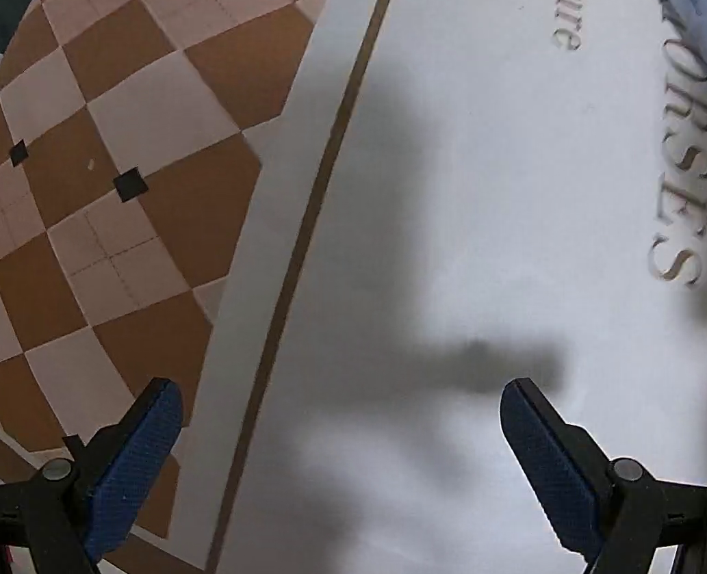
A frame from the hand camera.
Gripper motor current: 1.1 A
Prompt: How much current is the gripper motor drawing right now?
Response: 1.1 A

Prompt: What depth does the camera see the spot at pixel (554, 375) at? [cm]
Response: 13.2cm

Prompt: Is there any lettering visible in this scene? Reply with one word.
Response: Yes

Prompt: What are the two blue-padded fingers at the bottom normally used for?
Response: Gripping and picking up objects

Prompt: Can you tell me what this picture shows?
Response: Two dark gripper fingers with blue pads hover over a pale printed surface with a brown stripe, some lettering and a brown-and-pinkish diamond pattern, with a soft shadow falling across it.

